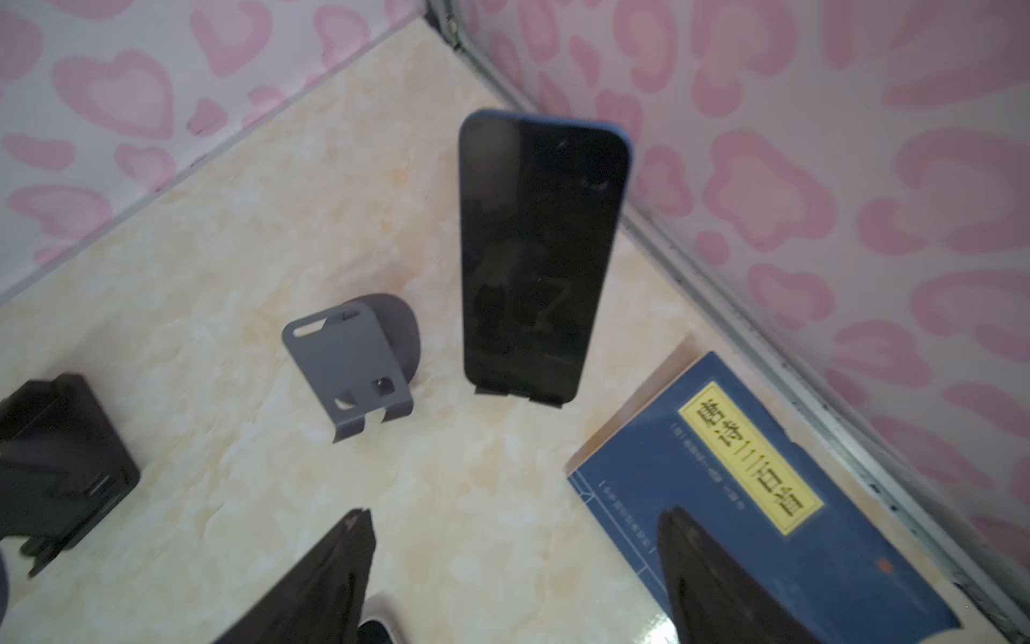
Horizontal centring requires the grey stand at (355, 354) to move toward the right.
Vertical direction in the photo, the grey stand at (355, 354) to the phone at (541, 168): up.
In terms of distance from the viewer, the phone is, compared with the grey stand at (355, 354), closer.
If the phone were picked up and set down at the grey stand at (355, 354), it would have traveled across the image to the left.
